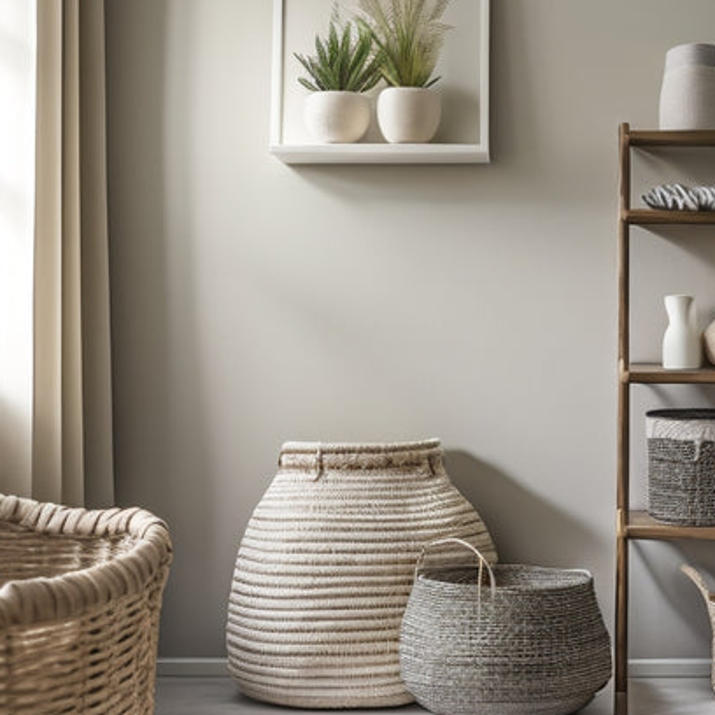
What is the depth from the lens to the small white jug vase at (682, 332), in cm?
265.0
